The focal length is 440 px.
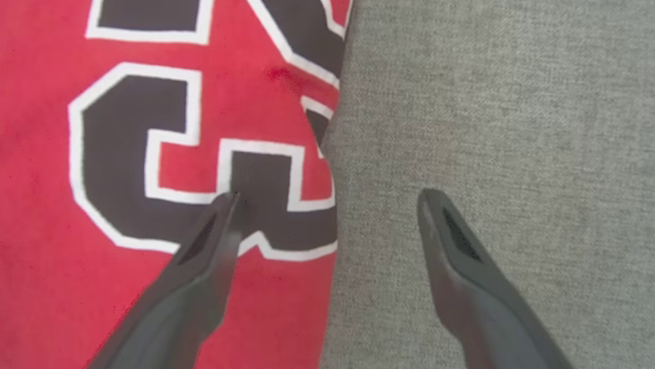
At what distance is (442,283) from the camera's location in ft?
0.29

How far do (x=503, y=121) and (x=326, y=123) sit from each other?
5.3 cm

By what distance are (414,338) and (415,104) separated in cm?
7.3

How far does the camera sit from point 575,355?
0.13 m

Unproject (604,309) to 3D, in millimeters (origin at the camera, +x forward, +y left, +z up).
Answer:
(127, -83, -37)

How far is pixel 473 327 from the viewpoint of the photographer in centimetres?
7.5

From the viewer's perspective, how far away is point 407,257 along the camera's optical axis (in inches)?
5.31

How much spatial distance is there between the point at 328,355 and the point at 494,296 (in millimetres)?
78

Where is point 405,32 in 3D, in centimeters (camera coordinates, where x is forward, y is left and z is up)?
(13.5, -2.4, 4.7)

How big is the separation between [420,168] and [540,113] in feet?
0.13

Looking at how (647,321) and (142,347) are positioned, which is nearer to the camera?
(142,347)

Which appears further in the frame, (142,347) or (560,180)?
(560,180)

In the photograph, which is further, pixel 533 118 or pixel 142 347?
pixel 533 118

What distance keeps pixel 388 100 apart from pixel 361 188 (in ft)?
0.09

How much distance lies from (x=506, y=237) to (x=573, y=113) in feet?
0.14

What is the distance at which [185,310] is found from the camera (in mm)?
78

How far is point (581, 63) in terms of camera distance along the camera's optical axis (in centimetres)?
12.7

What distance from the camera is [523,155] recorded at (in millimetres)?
130

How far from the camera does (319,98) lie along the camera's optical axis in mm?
124

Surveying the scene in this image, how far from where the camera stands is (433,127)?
0.13 m

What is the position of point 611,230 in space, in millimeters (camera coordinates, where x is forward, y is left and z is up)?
(126, -84, -14)
